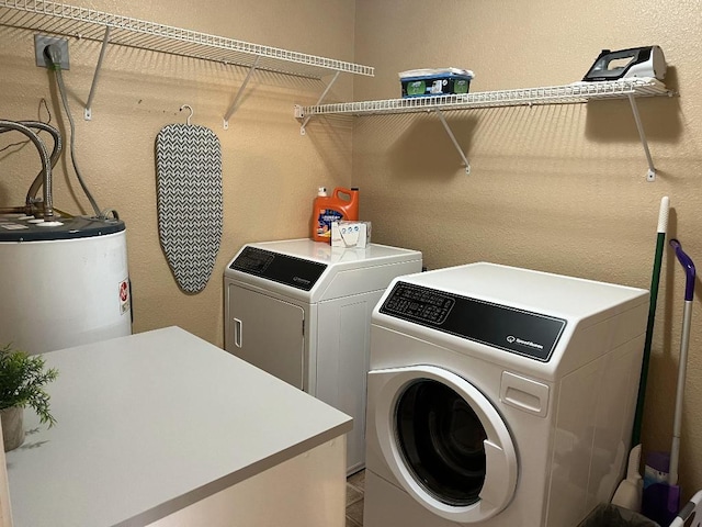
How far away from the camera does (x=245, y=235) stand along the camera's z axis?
8.79ft

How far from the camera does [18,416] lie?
907mm

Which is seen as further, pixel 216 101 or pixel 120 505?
pixel 216 101

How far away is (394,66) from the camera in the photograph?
9.27 ft

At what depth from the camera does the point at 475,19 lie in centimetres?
246

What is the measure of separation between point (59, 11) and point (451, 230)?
180 centimetres

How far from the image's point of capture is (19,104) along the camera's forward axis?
1964mm

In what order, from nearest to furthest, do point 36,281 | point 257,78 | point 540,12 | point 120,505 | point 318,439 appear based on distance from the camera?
point 120,505, point 318,439, point 36,281, point 540,12, point 257,78

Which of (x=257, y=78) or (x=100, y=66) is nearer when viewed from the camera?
(x=100, y=66)

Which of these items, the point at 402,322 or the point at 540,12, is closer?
the point at 402,322

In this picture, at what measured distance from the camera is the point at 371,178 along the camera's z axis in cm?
303

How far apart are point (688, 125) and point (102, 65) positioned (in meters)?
2.19

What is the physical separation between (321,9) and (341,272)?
149 cm

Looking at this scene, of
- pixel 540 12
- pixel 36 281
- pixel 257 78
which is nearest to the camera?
pixel 36 281

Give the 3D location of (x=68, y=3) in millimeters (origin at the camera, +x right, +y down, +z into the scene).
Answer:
(-1048, -963, 2008)

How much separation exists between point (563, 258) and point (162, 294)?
1742 mm

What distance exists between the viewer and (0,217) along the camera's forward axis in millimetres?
1707

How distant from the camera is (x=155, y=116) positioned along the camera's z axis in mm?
2307

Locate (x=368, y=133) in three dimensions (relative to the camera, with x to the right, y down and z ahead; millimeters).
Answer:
(95, -725, 3016)

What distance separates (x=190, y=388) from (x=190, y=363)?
0.13 meters

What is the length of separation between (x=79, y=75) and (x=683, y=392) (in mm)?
2535

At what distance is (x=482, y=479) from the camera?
173 cm

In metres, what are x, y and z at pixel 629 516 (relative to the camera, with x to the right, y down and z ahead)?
(0.91, 0.83, 1.77)
